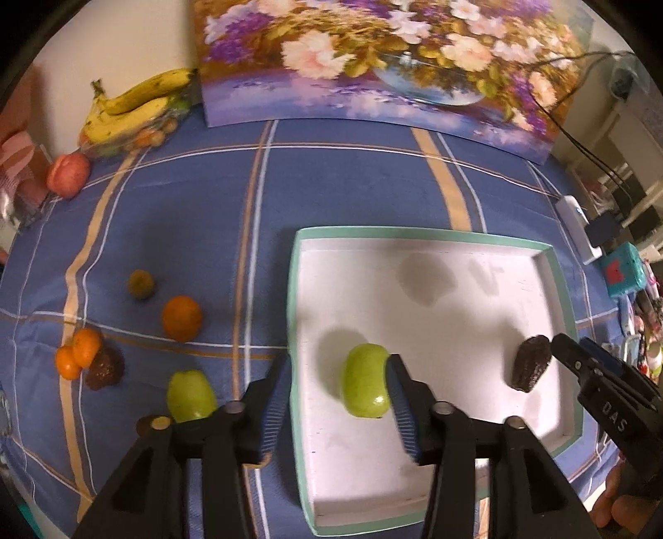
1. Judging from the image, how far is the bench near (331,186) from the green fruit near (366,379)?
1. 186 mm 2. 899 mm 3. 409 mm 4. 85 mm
1. 186 mm
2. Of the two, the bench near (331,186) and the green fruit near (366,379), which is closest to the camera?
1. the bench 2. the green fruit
2. the green fruit
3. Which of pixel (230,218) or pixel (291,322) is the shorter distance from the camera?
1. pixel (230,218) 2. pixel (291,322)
2. pixel (291,322)
